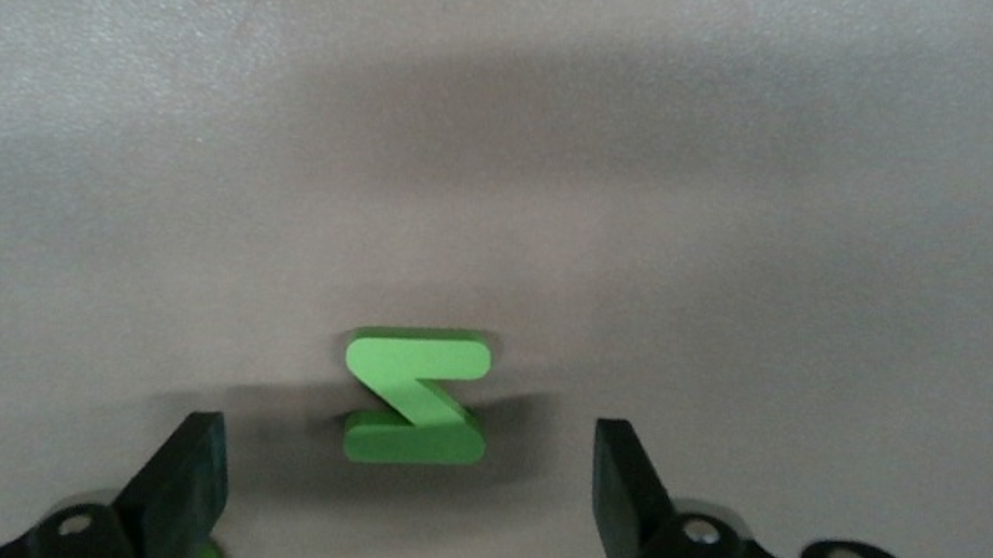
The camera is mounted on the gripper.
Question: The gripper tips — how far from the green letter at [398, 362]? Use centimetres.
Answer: Approx. 2.6 centimetres

